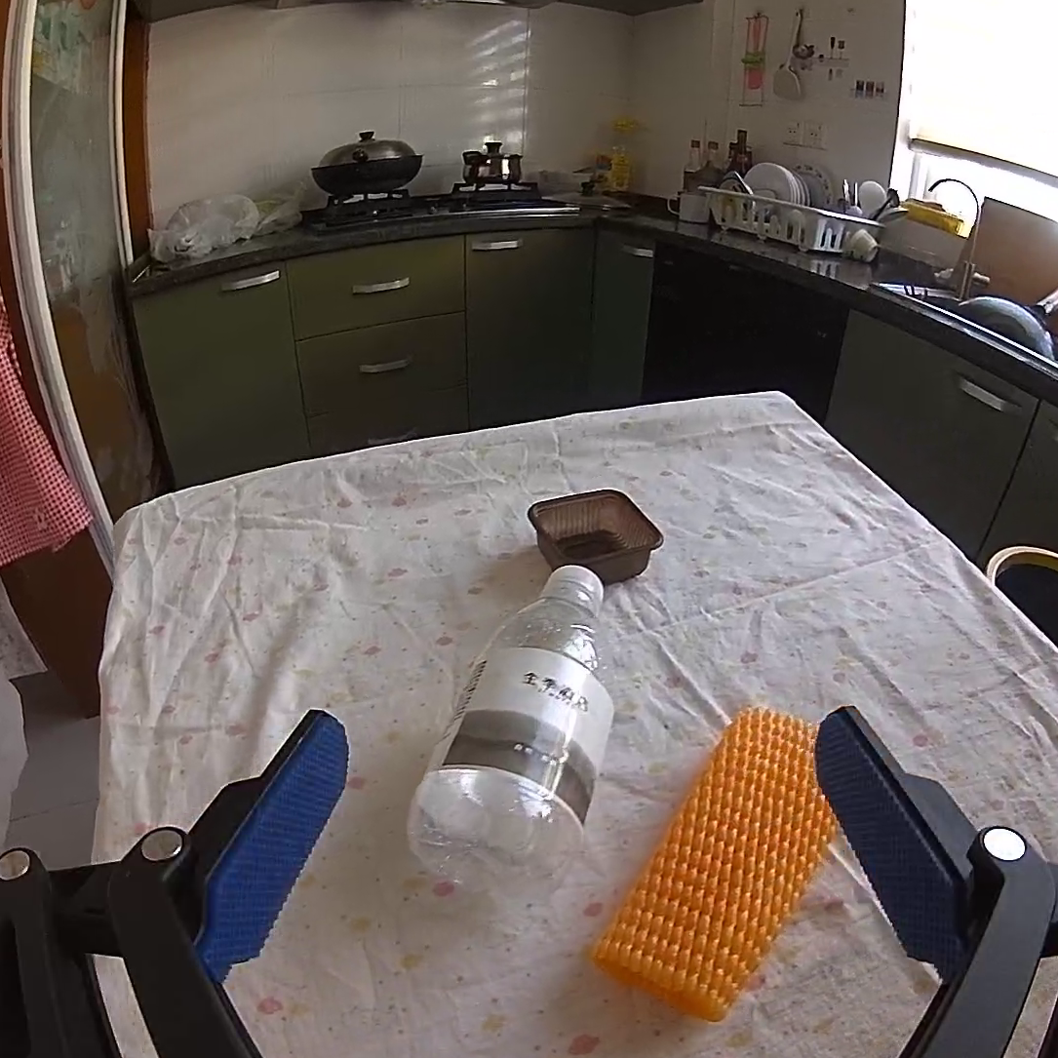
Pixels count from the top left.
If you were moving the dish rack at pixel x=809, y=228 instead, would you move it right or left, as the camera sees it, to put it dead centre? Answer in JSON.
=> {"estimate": "left"}
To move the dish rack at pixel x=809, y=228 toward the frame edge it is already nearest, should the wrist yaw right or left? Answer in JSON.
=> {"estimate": "left"}
